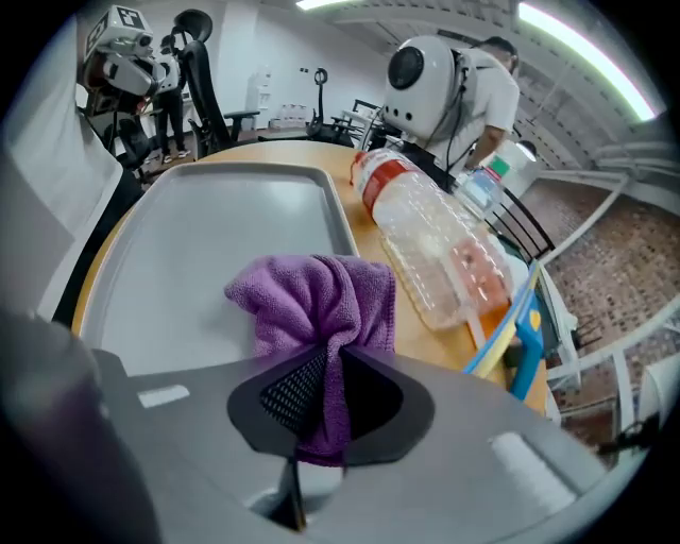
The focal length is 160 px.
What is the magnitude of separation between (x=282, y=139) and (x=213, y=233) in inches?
26.39

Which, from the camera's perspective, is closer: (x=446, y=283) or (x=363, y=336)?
(x=363, y=336)

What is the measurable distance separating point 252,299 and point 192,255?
8.6cm

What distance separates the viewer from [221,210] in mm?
159

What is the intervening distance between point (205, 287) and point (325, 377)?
120mm

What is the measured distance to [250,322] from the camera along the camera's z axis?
0.111 m

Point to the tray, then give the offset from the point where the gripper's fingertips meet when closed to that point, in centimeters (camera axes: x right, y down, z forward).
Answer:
(214, 245), offset (-11.5, -7.4, 2.8)

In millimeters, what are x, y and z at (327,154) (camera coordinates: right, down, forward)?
(-27, -298, 372)

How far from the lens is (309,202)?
206 millimetres

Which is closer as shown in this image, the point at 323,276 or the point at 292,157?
the point at 323,276

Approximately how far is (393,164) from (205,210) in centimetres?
24.1

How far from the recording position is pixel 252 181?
0.202 meters

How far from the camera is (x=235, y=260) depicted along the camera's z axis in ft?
0.438

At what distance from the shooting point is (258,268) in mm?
110

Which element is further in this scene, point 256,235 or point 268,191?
point 268,191

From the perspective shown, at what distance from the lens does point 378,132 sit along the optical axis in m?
1.514

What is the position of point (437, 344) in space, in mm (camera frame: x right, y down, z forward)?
(114, 89, 158)

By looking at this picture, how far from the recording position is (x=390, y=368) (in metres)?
0.070

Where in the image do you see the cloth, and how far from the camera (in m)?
(320, 303), 0.113 m
